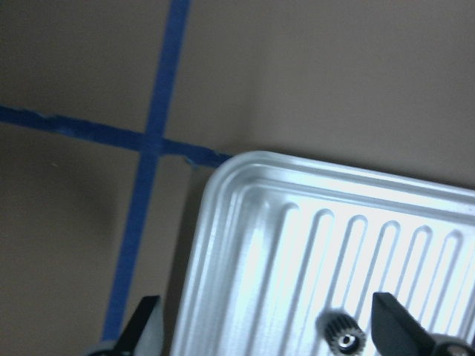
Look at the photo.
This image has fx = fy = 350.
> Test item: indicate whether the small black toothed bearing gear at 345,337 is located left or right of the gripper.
Right
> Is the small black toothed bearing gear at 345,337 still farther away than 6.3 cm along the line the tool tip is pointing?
No
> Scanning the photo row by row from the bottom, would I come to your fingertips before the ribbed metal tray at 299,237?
Yes
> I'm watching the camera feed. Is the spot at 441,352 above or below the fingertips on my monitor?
Below
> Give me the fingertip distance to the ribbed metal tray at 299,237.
4.7 cm
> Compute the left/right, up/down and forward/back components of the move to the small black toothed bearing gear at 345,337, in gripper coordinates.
5.2 cm to the right, then 4.3 cm down, then 4.1 cm forward
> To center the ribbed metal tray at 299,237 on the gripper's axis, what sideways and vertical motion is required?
2.2 cm to the right, then 2.0 cm up
